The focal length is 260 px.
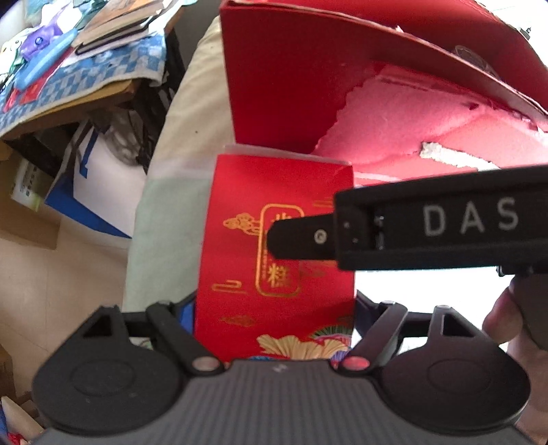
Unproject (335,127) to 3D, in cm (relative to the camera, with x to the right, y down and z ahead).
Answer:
(2.6, -5.0, 11.9)

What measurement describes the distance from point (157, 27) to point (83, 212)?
64.5cm

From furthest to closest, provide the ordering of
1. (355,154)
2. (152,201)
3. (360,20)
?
(152,201)
(355,154)
(360,20)

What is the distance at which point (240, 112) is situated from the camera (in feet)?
0.370

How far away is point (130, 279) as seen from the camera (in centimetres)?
15.4

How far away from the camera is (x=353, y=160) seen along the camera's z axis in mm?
148

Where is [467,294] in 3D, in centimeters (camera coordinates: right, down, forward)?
(15.3, 5.6, 16.5)

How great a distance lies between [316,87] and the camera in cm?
9.4

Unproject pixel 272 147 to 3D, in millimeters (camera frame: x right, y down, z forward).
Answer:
(-6, -46, 140)

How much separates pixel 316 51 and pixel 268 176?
0.069m

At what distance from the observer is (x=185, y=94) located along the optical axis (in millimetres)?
199

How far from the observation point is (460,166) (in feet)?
0.441

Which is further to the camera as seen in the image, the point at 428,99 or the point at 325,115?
the point at 325,115

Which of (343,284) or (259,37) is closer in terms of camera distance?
(259,37)

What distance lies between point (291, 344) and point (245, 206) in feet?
0.230

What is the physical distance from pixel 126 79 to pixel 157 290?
0.821 ft

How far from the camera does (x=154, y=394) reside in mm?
44

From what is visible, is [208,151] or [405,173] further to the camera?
[208,151]

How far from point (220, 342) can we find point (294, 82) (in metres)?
0.119

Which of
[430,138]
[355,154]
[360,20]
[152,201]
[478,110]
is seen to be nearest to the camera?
[360,20]

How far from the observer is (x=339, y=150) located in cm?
13.9

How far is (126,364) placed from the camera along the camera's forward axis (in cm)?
5.1

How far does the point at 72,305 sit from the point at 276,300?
1261 millimetres
